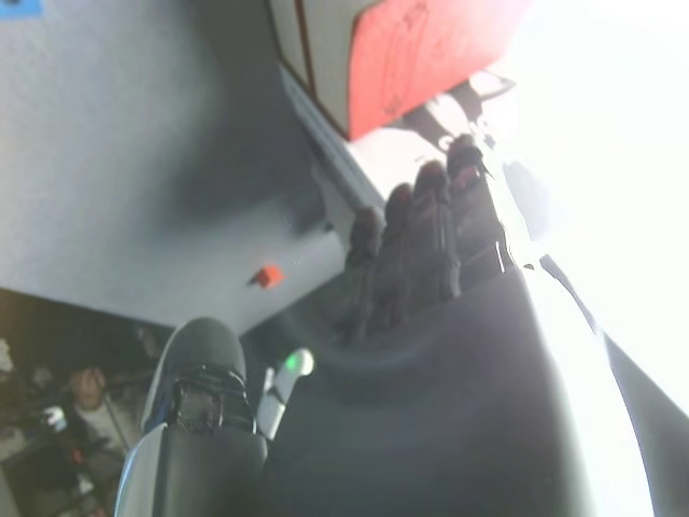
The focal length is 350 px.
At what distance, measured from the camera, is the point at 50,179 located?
0.265 metres

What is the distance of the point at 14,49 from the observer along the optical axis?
7.36 inches

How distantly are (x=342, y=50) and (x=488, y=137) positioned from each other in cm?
13.5

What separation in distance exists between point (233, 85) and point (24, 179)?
16.9 centimetres

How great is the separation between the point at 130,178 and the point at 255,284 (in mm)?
400

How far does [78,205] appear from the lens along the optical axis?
300 mm

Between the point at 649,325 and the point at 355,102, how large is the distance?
516 millimetres

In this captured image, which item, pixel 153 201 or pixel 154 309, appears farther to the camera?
pixel 154 309

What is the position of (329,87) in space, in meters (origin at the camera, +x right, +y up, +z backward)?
(-0.026, 0.127, -0.241)

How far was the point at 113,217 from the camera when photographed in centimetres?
33.6

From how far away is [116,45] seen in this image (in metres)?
0.217

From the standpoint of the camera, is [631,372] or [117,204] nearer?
[117,204]

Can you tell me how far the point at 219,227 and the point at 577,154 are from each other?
1.309ft

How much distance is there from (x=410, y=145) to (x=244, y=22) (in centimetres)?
14.9

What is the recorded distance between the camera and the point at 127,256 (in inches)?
15.71

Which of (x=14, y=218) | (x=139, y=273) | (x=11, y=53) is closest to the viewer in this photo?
(x=11, y=53)

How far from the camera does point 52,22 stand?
0.187m

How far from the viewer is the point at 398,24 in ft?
0.614

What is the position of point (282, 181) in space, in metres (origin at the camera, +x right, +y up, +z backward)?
(-0.109, 0.119, -0.450)

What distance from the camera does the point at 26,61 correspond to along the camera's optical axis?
0.195 m

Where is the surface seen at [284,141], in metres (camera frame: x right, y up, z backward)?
(-0.092, 0.147, -0.390)

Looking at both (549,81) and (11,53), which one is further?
(549,81)

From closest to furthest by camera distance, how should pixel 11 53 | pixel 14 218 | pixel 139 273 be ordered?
pixel 11 53 < pixel 14 218 < pixel 139 273
